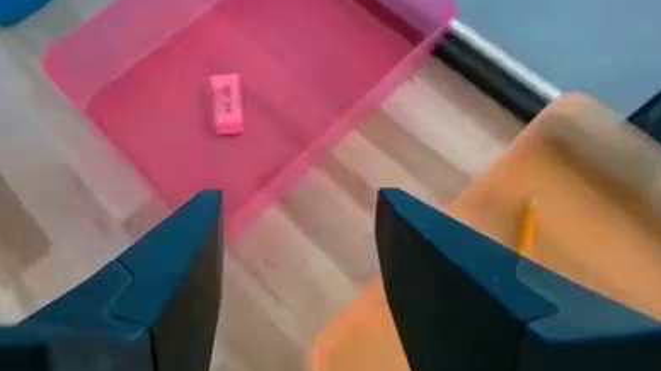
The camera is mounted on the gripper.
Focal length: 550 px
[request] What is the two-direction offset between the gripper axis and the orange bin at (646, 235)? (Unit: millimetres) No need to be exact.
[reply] 262 millimetres to the right, then 155 millimetres down
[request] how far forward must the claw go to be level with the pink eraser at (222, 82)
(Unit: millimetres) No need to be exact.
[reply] About 330 millimetres
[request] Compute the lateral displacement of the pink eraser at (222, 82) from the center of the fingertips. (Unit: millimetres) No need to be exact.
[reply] 37 millimetres to the left
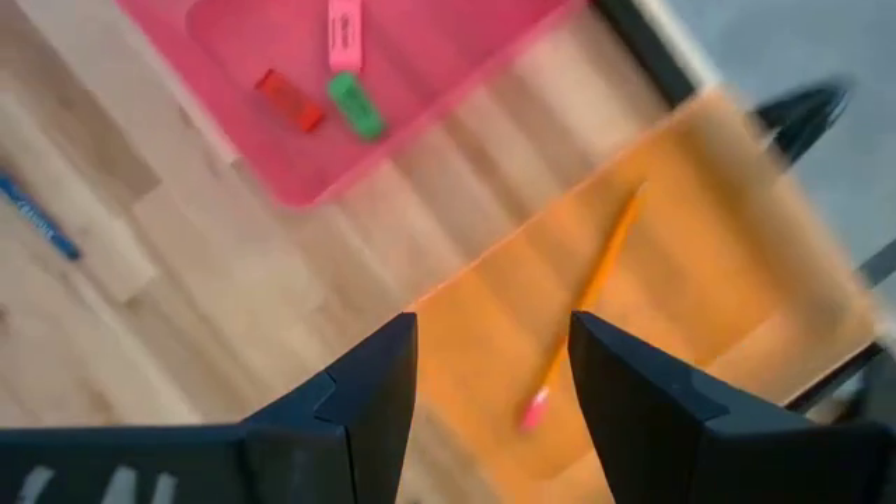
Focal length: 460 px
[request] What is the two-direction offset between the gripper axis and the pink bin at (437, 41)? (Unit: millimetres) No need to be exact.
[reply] 25 millimetres to the left, then 84 millimetres up
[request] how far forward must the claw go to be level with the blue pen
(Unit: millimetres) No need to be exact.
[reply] About 209 millimetres
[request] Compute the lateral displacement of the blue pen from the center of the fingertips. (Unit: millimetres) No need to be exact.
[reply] 311 millimetres to the left
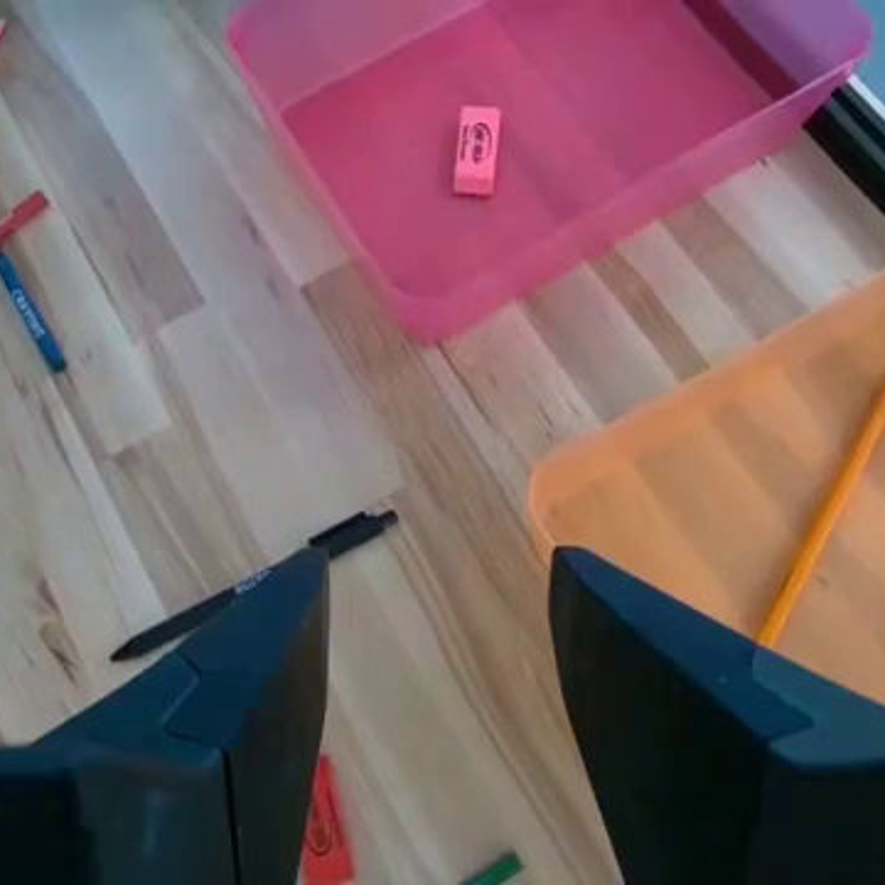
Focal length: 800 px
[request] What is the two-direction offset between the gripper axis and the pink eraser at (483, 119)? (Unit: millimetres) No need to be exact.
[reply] 47 millimetres to the right, then 69 millimetres up
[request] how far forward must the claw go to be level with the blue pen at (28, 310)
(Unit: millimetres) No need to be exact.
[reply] About 319 millimetres
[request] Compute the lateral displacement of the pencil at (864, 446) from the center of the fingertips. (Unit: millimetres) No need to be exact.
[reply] 215 millimetres to the right
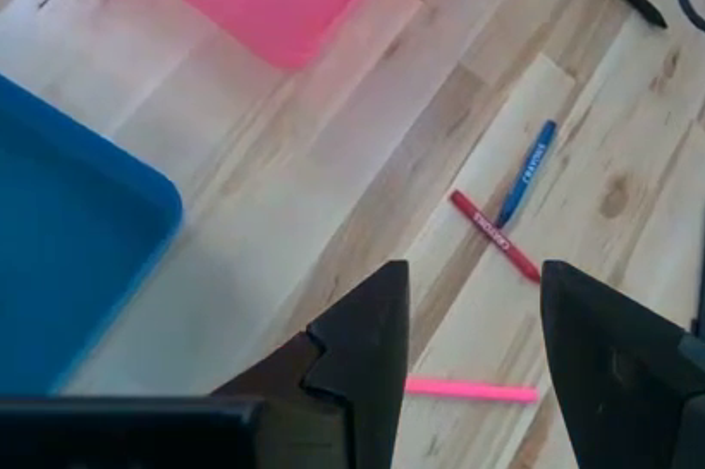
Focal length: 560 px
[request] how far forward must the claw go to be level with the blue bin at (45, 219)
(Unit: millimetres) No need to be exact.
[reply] About 177 millimetres
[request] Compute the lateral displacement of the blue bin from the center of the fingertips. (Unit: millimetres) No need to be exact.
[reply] 220 millimetres to the left
